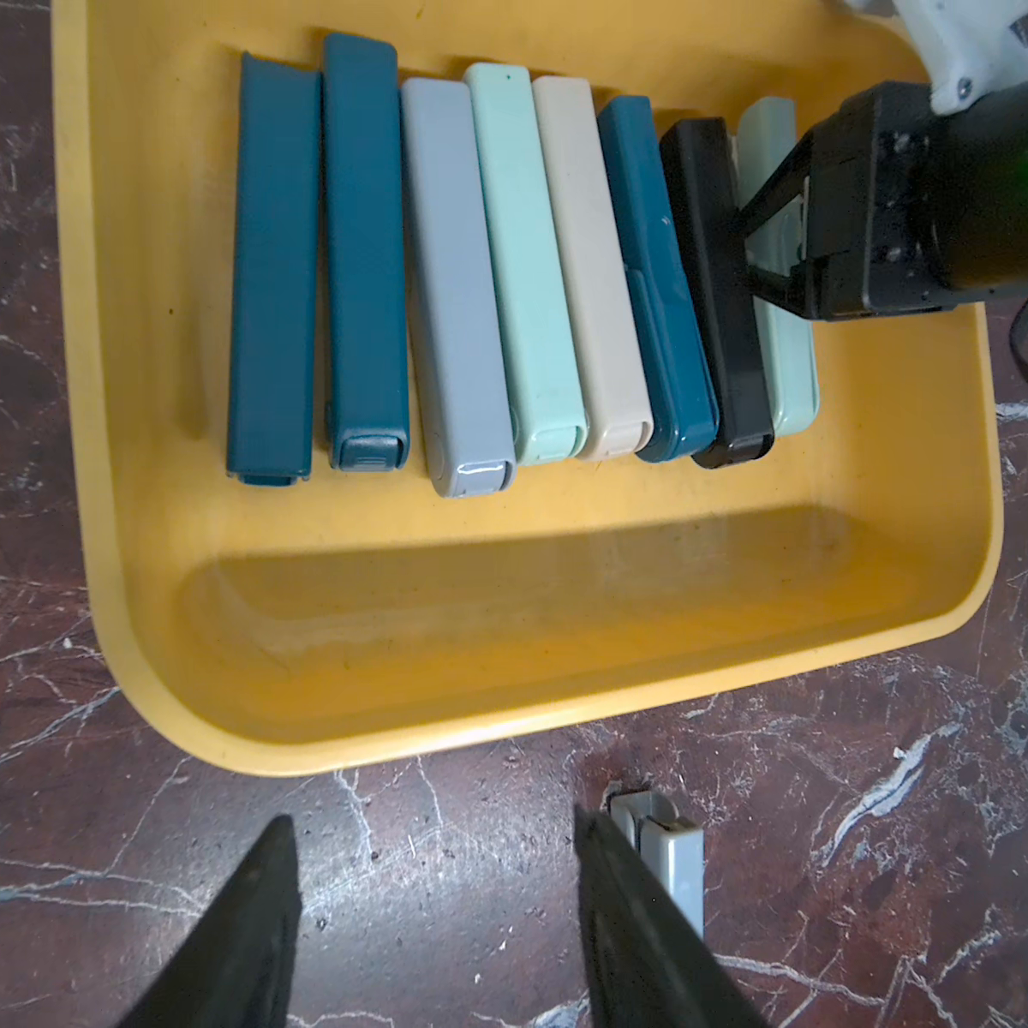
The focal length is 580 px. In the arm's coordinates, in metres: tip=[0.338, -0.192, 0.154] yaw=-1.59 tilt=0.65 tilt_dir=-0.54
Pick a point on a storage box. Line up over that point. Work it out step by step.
Storage box: at (419, 733)
Spot straight below the gripper: (349, 729)
Error right in the picture ≈ 0.019 m
Error up in the picture ≈ -0.002 m
Picture right, in the arm's axes = (cos(yaw), sin(yaw)) = (cos(-1.59), sin(-1.59)) = (-0.019, -1.000)
Picture up, in the arm's axes = (-sin(yaw), cos(yaw)) = (1.000, -0.019)
Move = error right × picture right + error up × picture up = 0.019 × (-0.019, -1.000) + (-0.002) × (1.000, -0.019) = (-0.002, -0.019) m
Target = tip + move = (0.338, -0.192) + (-0.002, -0.019) = (0.336, -0.211) m
Length of the move = √((-0.002)² + (-0.019)²) = 0.019 m
Lined up before moving (within 0.02 m)? 0.019 < 0.02, so yes
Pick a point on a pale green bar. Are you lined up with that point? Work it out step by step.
Pale green bar: at (792, 382)
Spot straight below the gripper: (349, 729)
Error right in the picture ≈ 0.203 m
Error up in the picture ≈ 0.117 m
Picture right, in the arm's axes = (cos(yaw), sin(yaw)) = (cos(-1.59), sin(-1.59)) = (-0.019, -1.000)
Picture up, in the arm's axes = (-sin(yaw), cos(yaw)) = (1.000, -0.019)
Move = error right × picture right + error up × picture up = 0.203 × (-0.019, -1.000) + 0.117 × (1.000, -0.019) = (0.113, -0.205) m
Target = tip + move = (0.338, -0.192) + (0.113, -0.205) = (0.451, -0.397) m
Length of the move = √(0.113² + (-0.205)²) = 0.234 m
Lined up (within 0.02 m)? 0.234 ≥ 0.02, so no
